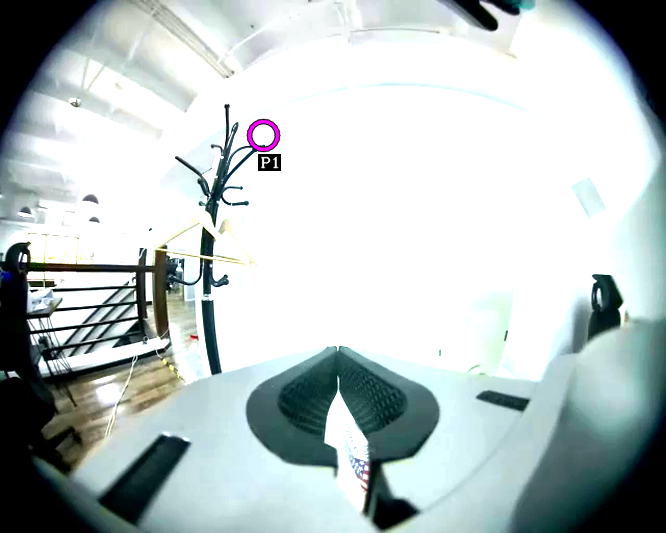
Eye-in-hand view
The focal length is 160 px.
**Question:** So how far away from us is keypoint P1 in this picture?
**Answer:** approx. 741 millimeters

